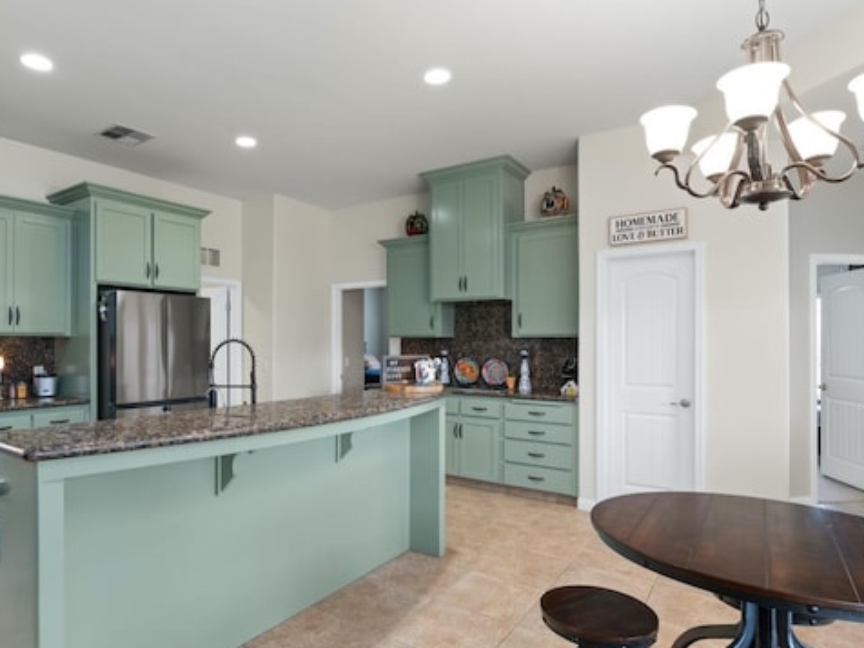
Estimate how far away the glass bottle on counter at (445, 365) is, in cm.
551.8
